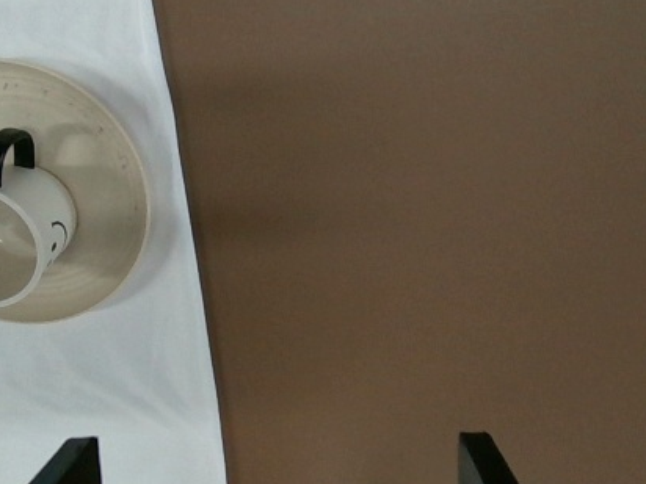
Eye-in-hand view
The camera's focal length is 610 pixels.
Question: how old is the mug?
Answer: Can't tell from the photo.

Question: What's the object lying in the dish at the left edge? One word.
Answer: Mug

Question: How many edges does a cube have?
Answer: 12 edges

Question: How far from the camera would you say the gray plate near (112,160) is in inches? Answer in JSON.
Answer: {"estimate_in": 19.6}

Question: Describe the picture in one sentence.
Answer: A wrist camera looks down at a white mug with a black handle and a drawn face, tipped over on a beige dish on white cloth, with a plain brown surface to the right and two dark gripper tips at the bottom.

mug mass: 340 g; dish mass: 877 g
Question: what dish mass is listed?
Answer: 877 g

